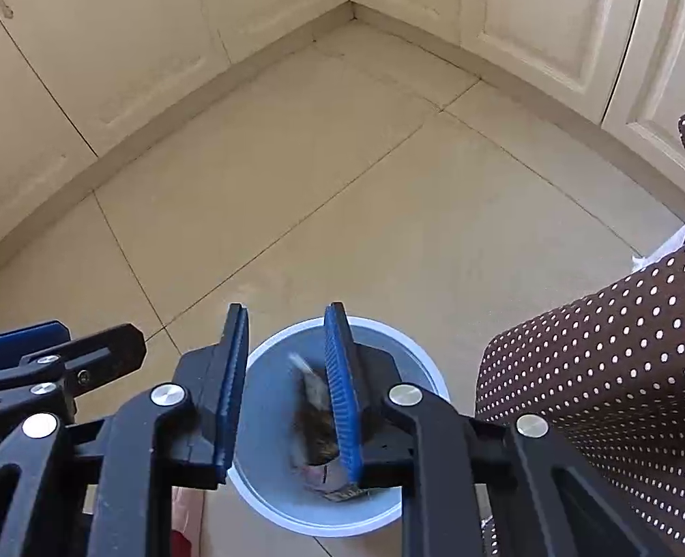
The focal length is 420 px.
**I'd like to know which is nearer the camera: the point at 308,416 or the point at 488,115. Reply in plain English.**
I'd say the point at 308,416.

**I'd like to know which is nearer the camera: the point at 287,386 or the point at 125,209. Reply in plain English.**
I'd say the point at 287,386.

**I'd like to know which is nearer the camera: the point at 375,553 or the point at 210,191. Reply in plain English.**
I'd say the point at 375,553.

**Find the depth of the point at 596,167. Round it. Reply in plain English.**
About 0.81 m.

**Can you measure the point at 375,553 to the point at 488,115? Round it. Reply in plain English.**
That's roughly 0.92 m.

